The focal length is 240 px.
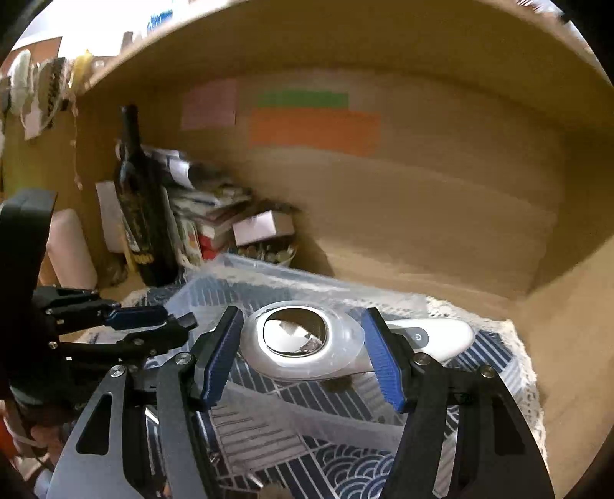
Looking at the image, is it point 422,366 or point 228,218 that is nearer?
point 422,366

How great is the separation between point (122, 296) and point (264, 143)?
0.343 m

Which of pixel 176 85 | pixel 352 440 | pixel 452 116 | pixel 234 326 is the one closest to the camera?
pixel 234 326

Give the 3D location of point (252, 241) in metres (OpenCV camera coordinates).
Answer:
(-0.073, -0.019, 0.349)

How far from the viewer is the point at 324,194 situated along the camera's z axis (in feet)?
1.151

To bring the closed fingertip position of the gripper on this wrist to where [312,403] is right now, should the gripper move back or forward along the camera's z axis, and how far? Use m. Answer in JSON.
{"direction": "forward", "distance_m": 0.072}

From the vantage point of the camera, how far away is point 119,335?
232 millimetres

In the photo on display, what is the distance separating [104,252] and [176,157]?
0.886 ft

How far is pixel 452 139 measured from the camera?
237mm

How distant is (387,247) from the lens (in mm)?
347

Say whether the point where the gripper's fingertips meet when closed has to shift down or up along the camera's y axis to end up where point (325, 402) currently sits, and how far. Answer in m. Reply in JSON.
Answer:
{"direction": "down", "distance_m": 0.110}

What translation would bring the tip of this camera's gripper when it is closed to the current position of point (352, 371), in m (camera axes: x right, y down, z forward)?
(0.025, 0.023, -0.022)

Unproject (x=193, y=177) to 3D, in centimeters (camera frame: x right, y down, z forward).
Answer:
(-15.5, -11.1, 30.6)

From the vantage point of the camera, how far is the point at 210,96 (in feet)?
1.114

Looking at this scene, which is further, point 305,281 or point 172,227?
point 172,227

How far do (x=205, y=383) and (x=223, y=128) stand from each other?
0.413 m

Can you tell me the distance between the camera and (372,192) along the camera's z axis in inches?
12.59

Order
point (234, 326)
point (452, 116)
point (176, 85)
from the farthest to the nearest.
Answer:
point (176, 85), point (452, 116), point (234, 326)

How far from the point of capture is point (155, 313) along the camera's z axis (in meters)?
0.167

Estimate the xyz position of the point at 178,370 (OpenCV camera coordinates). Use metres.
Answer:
(-0.042, 0.039, 0.066)

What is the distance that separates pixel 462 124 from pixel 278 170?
0.941 feet

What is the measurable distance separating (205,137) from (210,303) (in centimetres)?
30.3

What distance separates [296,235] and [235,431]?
31.0 cm

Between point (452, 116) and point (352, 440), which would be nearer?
point (352, 440)

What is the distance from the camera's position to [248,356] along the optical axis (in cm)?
10.3

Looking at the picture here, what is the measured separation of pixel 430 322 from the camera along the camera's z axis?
13.1cm

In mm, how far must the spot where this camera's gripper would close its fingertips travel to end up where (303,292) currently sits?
198
